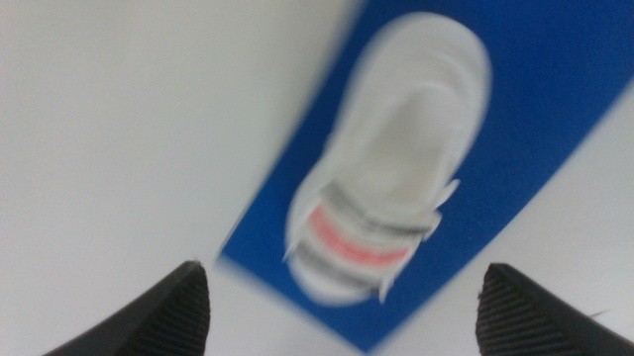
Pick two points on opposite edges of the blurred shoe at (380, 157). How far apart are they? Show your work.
True size ~ 5.7 cm
Edges: (331, 134), (452, 192)
Size in pixels = sqrt((452 - 331)**2 + (192 - 134)**2) = 134 px
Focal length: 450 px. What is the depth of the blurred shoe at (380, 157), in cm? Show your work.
Distance = focal length * true size / size in pixels = 450 * 5.7 / 134 = 19.1 cm
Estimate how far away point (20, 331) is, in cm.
25.8
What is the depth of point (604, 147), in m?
0.173
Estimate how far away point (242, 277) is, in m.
0.222
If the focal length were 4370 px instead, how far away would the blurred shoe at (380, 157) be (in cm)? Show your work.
Distance = focal length * true size / size in pixels = 4370 * 5.7 / 134 = 185.9 cm
